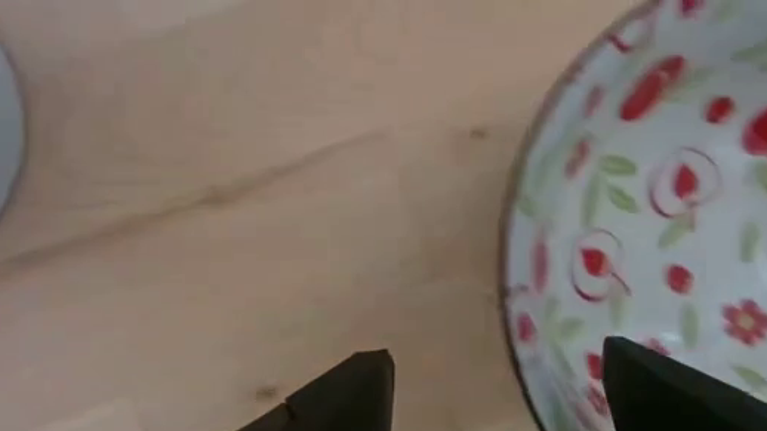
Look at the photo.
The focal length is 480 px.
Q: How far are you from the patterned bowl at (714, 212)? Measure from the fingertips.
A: I'd put it at 7.7 centimetres.
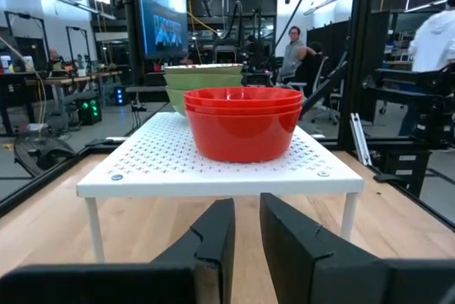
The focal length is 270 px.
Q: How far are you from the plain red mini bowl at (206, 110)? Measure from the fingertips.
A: I'd put it at 15.5 centimetres.
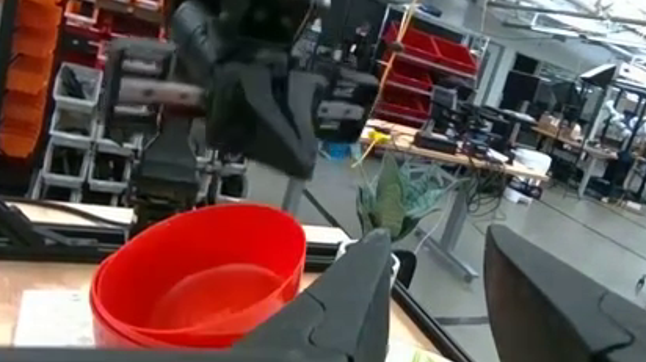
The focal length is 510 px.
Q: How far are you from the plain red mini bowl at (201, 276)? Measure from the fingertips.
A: I'd put it at 28.2 centimetres.
